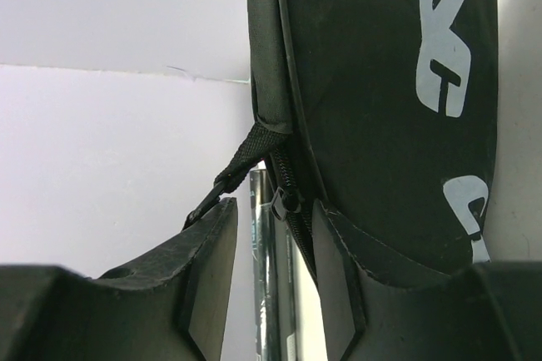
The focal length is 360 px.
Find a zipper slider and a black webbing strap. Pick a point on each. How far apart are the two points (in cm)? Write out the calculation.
Zipper slider: pixel (287, 199), depth ≈ 14.3 cm
Black webbing strap: pixel (262, 140), depth ≈ 13.5 cm
Difference across the image ≈ 2.5 cm
Depth difference = 14.3 − 13.5 = 0.8 cm
Total distance = √(difference across the image² + depth difference²) = √(2.5² + 0.8²) = 2.6 cm
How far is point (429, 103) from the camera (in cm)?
19.7
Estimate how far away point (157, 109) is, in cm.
74.8
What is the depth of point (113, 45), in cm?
65.8
